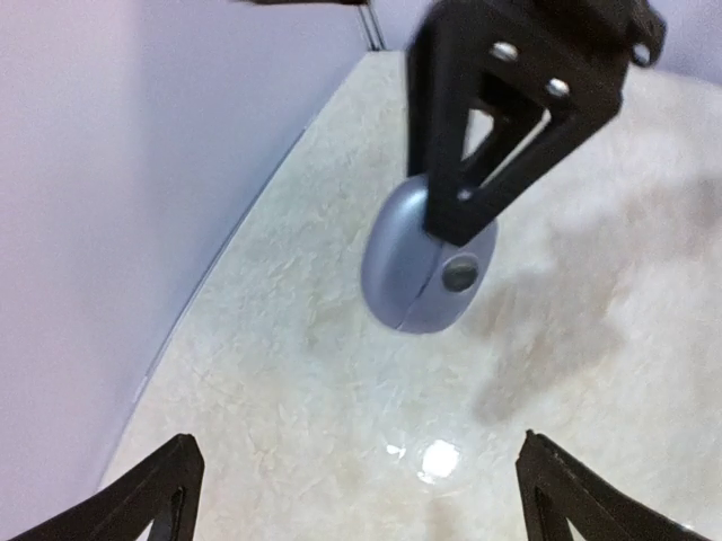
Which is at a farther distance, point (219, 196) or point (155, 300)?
point (219, 196)

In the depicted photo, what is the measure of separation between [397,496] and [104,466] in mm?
416

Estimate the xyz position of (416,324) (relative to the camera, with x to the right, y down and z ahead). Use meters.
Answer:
(0.021, 0.021, 0.135)

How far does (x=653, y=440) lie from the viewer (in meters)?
0.238

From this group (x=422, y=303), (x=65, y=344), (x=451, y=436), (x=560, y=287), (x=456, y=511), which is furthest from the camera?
(x=65, y=344)

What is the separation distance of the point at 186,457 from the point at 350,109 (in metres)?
0.601

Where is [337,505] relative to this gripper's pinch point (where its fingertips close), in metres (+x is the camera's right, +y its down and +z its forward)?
(-0.019, 0.169, 0.214)

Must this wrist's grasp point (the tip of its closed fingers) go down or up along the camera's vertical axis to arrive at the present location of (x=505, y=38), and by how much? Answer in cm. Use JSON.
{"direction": "up", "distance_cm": 11.6}

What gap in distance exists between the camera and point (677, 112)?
38.4 cm

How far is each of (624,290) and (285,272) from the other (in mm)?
381

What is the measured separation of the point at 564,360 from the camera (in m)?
0.306

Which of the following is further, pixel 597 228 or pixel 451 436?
pixel 597 228

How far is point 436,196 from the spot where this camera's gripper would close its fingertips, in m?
0.080

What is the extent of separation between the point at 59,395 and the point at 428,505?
1.439 ft

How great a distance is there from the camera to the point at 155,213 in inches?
17.60

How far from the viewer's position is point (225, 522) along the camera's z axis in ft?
1.068

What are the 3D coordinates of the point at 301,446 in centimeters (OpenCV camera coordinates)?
(-5.5, 17.9, 34.8)

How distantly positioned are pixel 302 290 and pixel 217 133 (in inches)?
10.40

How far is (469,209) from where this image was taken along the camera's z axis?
11.6 centimetres

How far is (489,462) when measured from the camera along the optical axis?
0.285 m

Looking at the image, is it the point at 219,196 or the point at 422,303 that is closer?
the point at 422,303

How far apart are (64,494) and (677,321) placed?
0.763 meters

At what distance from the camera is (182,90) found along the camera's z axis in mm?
434

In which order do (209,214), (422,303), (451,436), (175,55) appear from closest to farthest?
(422,303) → (451,436) → (175,55) → (209,214)

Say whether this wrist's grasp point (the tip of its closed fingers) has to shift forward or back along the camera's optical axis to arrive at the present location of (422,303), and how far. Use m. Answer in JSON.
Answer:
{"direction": "forward", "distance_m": 0.039}

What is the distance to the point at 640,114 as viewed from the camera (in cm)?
40.4

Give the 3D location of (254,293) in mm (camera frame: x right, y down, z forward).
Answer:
(-129, 35, 468)
